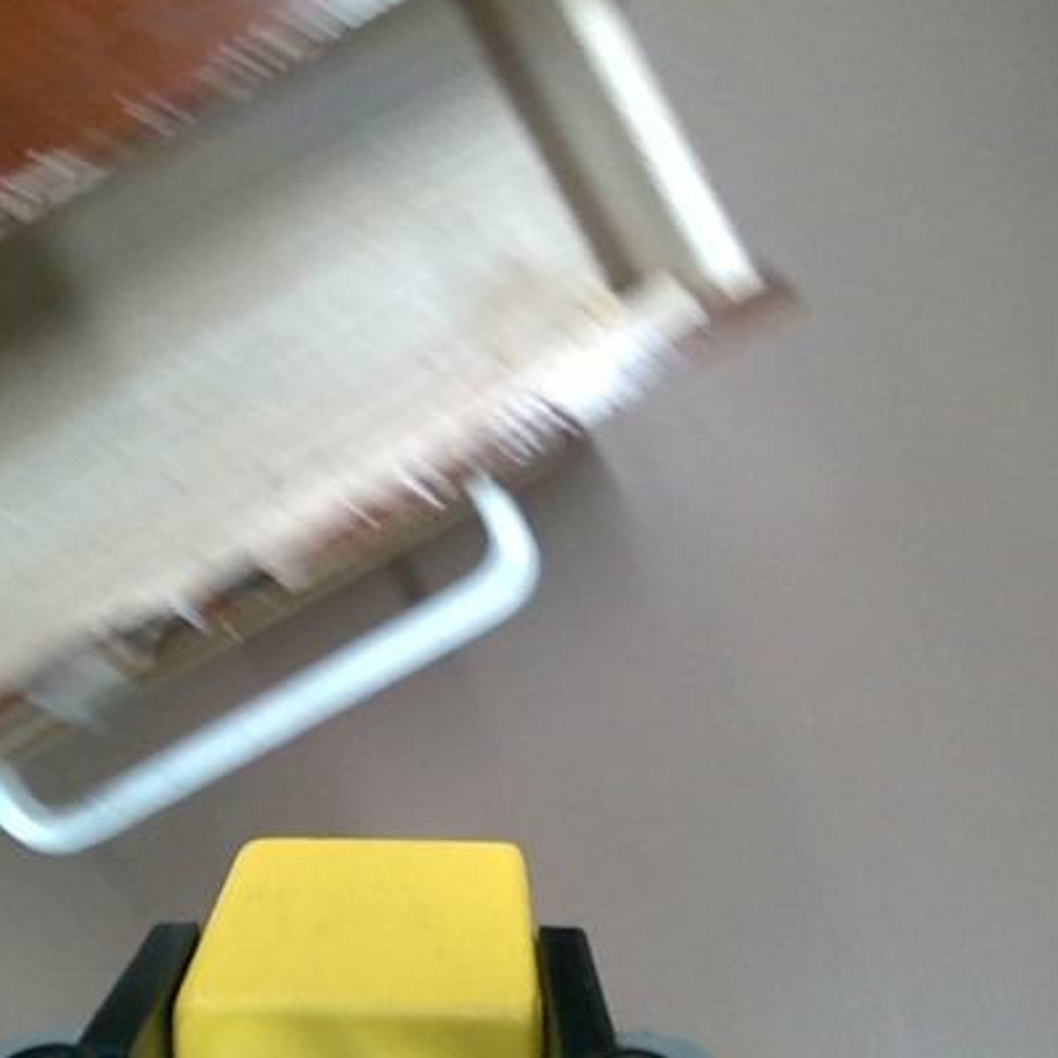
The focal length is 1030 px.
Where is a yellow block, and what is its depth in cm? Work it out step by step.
Pixel: (361, 993)
Edge pixels: (176, 1042), (539, 1042)
Size in the image = 539 - 176 = 363 px
Real size ~ 4.7 cm
Depth = focal length * real size / size in the image = 1030 * 4.7 / 363 = 13.3 cm
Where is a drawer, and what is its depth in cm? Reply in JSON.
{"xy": [372, 282], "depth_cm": 29.9}
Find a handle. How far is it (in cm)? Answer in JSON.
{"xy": [83, 825], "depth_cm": 39.8}
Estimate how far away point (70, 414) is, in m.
0.300
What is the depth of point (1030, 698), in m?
0.437
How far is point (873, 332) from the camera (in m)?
0.429
